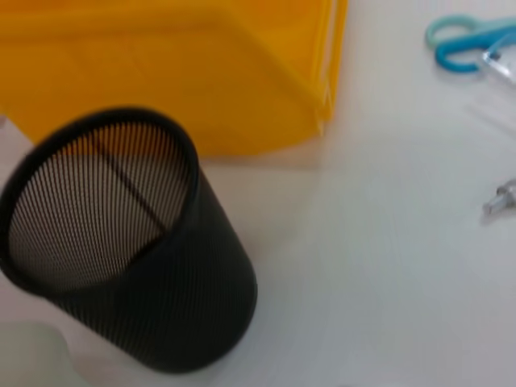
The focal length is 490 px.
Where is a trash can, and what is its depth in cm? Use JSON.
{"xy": [117, 231], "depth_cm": 24.3}
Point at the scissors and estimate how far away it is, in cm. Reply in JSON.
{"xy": [476, 26], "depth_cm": 31.3}
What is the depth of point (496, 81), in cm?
29.2
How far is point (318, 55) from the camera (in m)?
0.249
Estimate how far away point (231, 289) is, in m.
0.219
